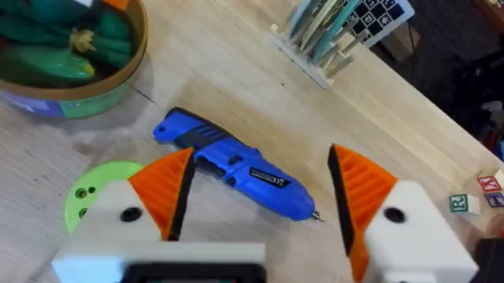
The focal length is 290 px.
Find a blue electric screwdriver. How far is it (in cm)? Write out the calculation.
Location: (230, 159)
Edges: (231, 185), (254, 148)
Apparent size = √((254 - 231)² + (185 - 148)²) = 44 px
Physical size ≈ 4.9 cm
Depth = focal length · physical size / apparent size = 290 · 4.9 / 44 = 32.3 cm
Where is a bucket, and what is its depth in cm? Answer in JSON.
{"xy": [77, 102], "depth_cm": 23.7}
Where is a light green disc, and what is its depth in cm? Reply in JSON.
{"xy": [118, 170], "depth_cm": 28.3}
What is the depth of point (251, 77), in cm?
40.3
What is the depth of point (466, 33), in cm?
247.7
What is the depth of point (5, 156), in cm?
26.6
